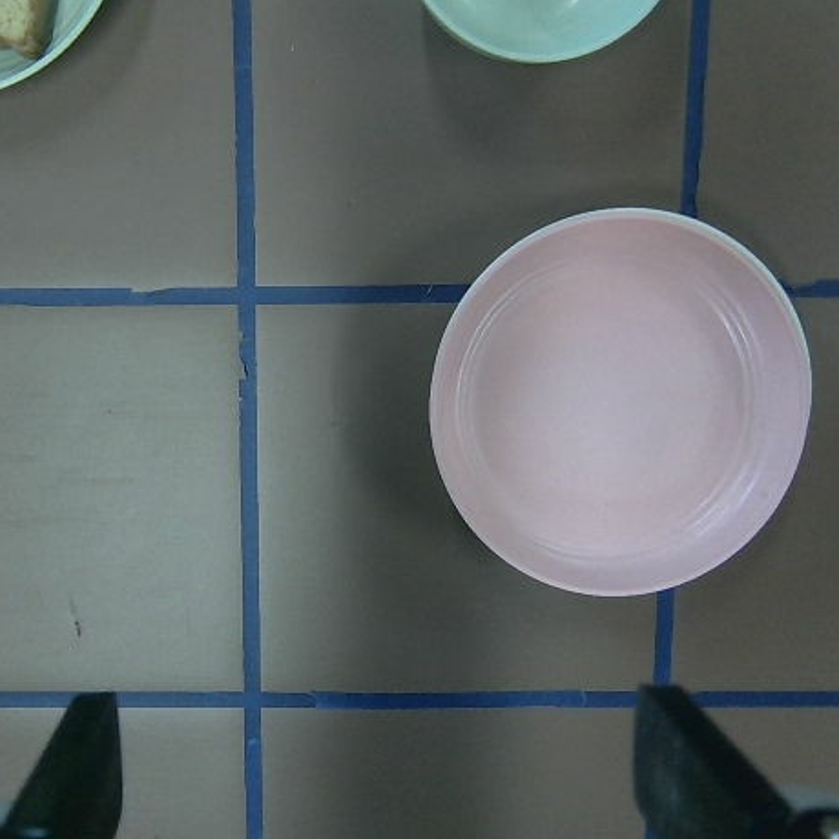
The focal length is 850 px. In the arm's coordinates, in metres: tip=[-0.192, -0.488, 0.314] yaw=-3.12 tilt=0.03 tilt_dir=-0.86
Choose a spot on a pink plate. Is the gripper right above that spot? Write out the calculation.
Pink plate: pixel (622, 378)
Where the gripper would land: (341, 451)
Error right in the image ≈ 0.157 m
Error up in the image ≈ 0.040 m
Image right, in the arm's axes = (cos(yaw), sin(yaw)) = (cos(-3.12), sin(-3.12)) = (-1.000, -0.022)
Image up, in the arm's axes = (-sin(yaw), cos(yaw)) = (0.022, -1.000)
Move = error right * image right + error up * image up = 0.157 * (-1.000, -0.022) + 0.040 * (0.022, -1.000) = (-0.156, -0.043) m
Goal = tip + move = (-0.192, -0.488) + (-0.156, -0.043) = (-0.348, -0.531) m
Distance to move = sqrt((-0.156)^2 + (-0.043)^2) = 0.162 m
Lined up (within 0.02 m)? 0.162 >= 0.02, so no
